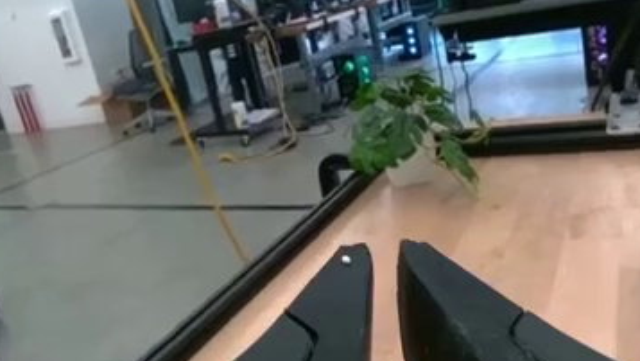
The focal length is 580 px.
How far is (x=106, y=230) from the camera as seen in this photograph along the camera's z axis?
330.9 centimetres

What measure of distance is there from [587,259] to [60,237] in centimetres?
339.1

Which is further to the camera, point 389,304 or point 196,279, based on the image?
point 196,279

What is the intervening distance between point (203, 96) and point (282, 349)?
17.388ft

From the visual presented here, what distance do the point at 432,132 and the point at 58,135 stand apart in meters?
5.73

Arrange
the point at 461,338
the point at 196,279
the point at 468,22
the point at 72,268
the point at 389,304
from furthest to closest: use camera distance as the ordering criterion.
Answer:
the point at 72,268 > the point at 196,279 > the point at 468,22 > the point at 389,304 > the point at 461,338

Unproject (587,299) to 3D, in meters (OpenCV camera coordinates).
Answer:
(0.195, 0.086, 0.425)

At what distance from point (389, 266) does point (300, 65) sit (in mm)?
4572

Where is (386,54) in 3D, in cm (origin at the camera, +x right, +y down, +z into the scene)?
(59.2, -111.8, 512.5)

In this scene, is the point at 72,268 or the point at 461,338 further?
the point at 72,268

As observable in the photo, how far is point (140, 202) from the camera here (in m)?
3.68

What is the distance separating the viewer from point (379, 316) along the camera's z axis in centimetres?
46.3

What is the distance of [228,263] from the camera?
2596 millimetres

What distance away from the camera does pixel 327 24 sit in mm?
4678

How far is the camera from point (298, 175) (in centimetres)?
362.0

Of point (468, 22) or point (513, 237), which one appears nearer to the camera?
point (513, 237)

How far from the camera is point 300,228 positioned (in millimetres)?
628

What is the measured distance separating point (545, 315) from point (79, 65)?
5.91 metres

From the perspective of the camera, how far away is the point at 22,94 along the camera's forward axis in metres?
5.75

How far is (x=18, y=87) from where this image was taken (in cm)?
573.0

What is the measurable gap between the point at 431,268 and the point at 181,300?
2364mm

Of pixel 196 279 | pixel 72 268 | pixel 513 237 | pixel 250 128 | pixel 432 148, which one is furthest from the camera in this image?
pixel 250 128

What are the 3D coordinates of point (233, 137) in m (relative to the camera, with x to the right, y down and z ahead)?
(-0.713, -0.360, 4.832)
